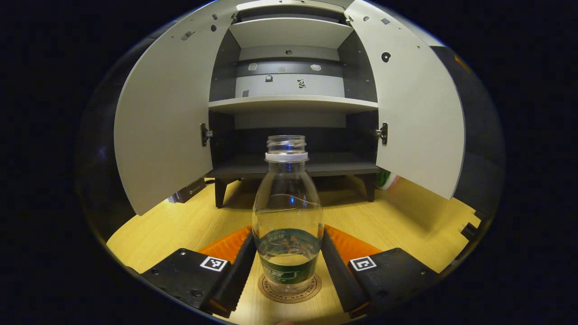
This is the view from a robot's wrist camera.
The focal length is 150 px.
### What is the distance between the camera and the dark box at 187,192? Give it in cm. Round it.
The dark box at 187,192 sits 41 cm from the camera.

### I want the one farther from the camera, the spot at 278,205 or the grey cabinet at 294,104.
As for the spot at 278,205 and the grey cabinet at 294,104, the farther away is the grey cabinet at 294,104.

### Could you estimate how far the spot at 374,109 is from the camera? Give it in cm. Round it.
Looking through the camera, the spot at 374,109 is about 33 cm away.

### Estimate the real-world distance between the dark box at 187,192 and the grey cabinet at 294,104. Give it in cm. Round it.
The actual distance between the dark box at 187,192 and the grey cabinet at 294,104 is close to 48 cm.

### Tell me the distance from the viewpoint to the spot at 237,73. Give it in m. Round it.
Measured from the camera, the spot at 237,73 is 0.50 m away.

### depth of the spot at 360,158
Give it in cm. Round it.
The spot at 360,158 has a depth from the camera of 43 cm.

